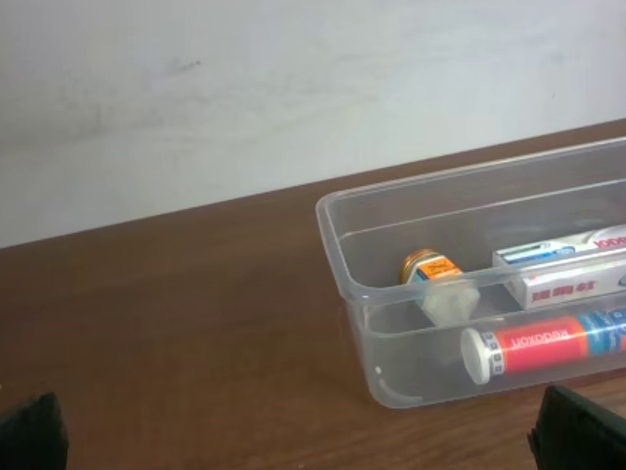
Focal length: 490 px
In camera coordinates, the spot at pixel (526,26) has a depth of 23.2 inches.
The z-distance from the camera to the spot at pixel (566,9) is 23.1 inches.
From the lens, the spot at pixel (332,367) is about 13.4 inches away.
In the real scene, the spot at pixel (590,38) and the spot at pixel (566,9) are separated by 2.1 inches, point to point.
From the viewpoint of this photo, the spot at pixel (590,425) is 3.1 inches away.
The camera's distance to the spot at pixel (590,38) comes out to 23.9 inches.
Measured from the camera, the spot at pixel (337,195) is 13.9 inches away.
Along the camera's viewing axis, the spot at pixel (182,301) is 17.6 inches out.
